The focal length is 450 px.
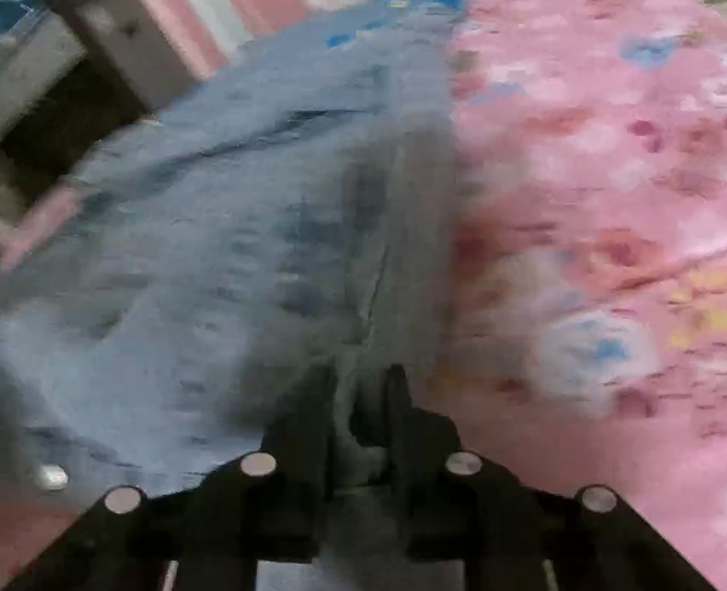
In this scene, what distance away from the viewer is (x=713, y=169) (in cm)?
13.6

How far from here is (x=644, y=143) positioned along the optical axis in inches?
6.41

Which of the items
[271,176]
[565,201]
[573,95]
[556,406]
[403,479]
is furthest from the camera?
[271,176]

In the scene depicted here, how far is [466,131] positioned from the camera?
0.223m

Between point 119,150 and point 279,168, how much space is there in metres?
0.283

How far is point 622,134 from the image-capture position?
17.1 centimetres

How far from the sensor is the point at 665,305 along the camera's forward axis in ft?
0.395

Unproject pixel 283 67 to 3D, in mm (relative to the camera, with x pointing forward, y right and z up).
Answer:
(370, -74, 210)

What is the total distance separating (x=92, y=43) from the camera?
594mm

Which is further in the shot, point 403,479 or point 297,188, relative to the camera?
point 297,188

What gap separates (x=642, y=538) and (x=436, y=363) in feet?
0.321

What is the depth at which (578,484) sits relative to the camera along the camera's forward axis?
0.106 m

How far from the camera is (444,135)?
19.9 cm

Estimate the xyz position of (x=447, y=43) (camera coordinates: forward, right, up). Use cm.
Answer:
(29.9, 6.5, 19.3)

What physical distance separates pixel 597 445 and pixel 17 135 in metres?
1.046

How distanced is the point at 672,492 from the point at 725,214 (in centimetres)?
10.4

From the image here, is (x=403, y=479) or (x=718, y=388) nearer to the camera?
(x=403, y=479)

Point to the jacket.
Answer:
(248,251)
